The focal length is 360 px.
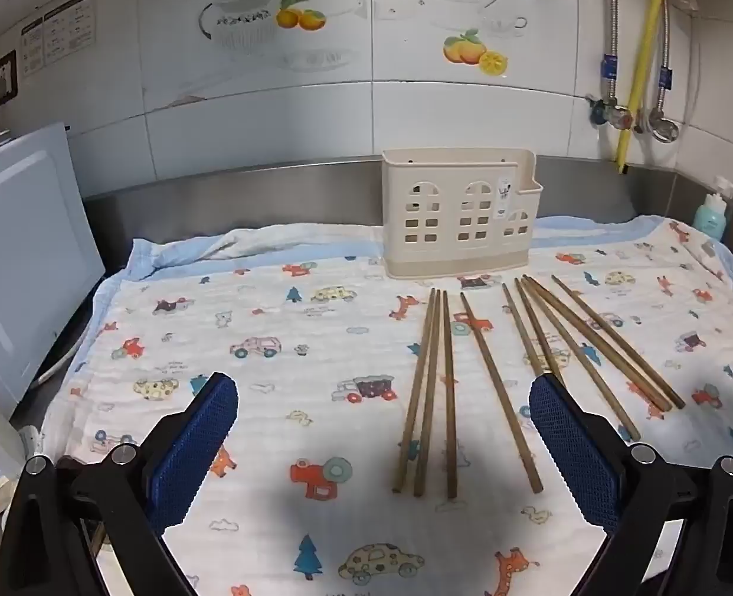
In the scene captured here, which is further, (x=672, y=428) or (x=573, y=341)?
(x=573, y=341)

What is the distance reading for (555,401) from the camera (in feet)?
0.306

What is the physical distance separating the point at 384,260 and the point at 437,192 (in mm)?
126

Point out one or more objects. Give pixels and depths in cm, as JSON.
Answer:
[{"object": "patterned cloth", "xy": [262, 318], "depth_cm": 38.2}, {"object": "cream plastic utensil holder", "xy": [460, 214], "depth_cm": 38.9}]

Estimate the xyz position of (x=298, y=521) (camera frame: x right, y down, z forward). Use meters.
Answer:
(-0.046, 0.149, 0.207)

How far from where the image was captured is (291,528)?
0.663ft

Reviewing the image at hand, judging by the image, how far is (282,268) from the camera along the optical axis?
46.1 centimetres

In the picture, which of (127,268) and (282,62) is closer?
(282,62)

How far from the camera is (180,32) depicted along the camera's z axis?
1.130 feet

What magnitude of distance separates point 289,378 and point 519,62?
1.706ft

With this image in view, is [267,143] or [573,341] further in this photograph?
[267,143]

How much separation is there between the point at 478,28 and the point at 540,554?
588 mm

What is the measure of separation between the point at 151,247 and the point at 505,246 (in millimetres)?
504

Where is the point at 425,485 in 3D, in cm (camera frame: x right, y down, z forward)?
(4.0, 13.2, 22.8)

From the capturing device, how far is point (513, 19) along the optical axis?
1.243 ft

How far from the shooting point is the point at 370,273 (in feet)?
1.467

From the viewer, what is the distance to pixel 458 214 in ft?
1.275

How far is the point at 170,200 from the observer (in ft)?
1.516
